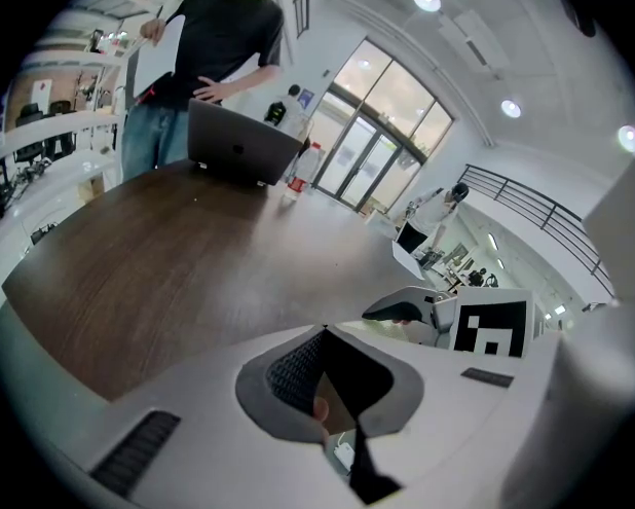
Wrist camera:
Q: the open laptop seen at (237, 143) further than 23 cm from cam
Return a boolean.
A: True
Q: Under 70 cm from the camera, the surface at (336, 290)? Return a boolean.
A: True
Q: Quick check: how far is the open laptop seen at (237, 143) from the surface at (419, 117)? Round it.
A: 558 cm
